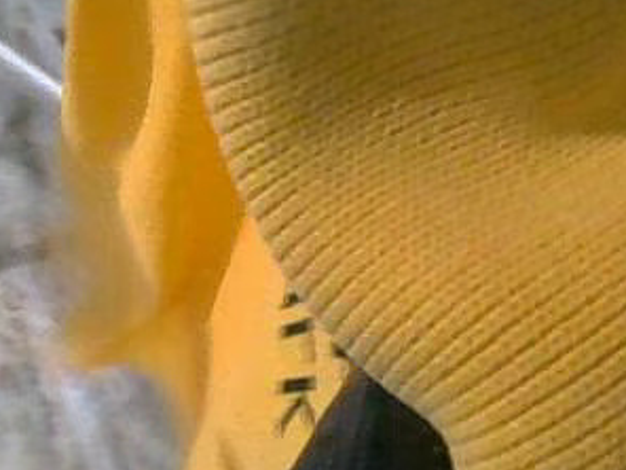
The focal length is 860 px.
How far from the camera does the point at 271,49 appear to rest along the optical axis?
0.06 m

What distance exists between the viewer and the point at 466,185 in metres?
0.06

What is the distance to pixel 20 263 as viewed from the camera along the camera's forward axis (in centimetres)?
88.9

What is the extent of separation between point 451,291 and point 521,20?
0.74 inches

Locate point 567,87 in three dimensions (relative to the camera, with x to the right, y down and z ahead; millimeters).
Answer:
(18, -10, 58)

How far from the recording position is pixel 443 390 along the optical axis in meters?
0.06

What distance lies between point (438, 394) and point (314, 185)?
0.055 ft

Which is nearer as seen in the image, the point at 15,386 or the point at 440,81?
the point at 440,81

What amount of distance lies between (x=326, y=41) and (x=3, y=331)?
2.796 feet

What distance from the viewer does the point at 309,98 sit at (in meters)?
0.06

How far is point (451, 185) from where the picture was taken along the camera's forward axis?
5.8 cm

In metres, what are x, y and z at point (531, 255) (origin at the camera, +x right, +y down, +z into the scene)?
(0.014, 0.001, 0.055)

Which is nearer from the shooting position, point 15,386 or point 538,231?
point 538,231

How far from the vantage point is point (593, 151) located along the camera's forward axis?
0.189 feet

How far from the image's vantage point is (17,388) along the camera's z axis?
2.687 ft

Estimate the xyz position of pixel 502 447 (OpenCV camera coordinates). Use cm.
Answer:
(1.2, 1.4, 5.4)

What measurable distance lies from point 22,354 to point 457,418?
0.84 meters

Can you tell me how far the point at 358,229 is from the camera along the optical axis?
5.9 centimetres

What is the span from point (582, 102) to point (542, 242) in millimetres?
11

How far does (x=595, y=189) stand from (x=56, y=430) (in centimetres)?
80.3
